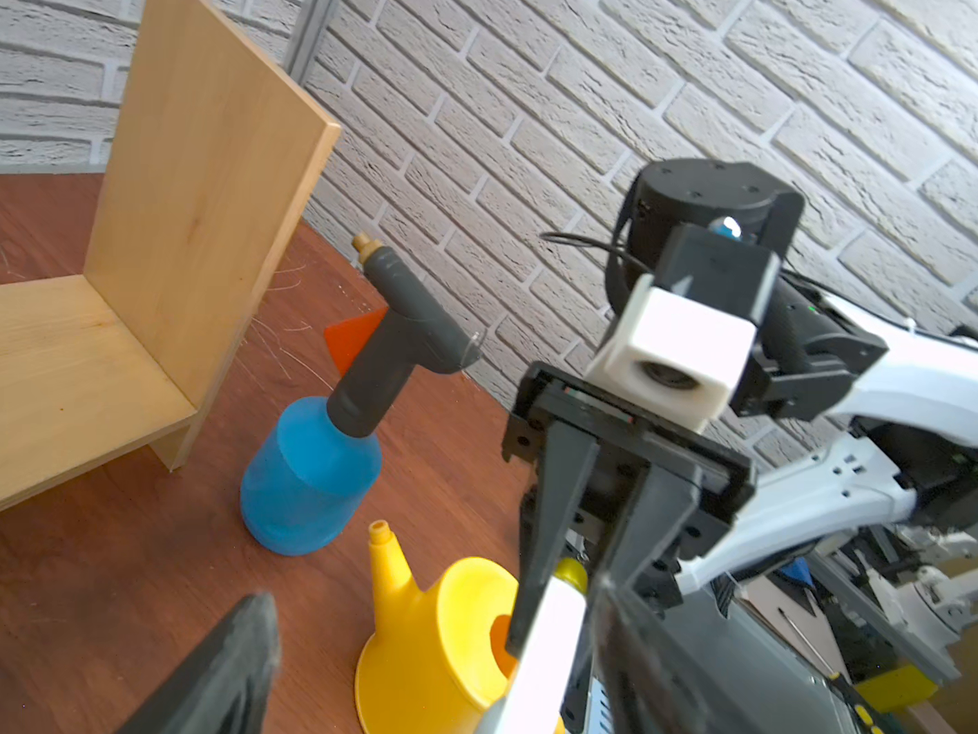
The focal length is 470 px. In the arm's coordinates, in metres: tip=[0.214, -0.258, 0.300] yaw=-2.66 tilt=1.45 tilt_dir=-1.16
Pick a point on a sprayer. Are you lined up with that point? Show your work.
Sprayer: at (310, 475)
Where the gripper would land if it went straight down: below the picture
Offset right in the picture ≈ 0.008 m
Offset up in the picture ≈ 0.180 m
Picture right, in the arm's axes = (cos(yaw), sin(yaw)) = (cos(-2.66), sin(-2.66)) = (-0.886, -0.463)
Picture up, in the arm's axes = (-sin(yaw), cos(yaw)) = (0.463, -0.886)
Move = offset right × picture right + offset up × picture up = 0.008 × (-0.886, -0.463) + 0.180 × (0.463, -0.886) = (0.076, -0.163) m
Goal = tip + move = (0.214, -0.258) + (0.076, -0.163) = (0.290, -0.421) m
Length of the move = √(0.076² + (-0.163)²) = 0.180 m
Lined up (within 0.02 m)? 0.180 ≥ 0.02, so no
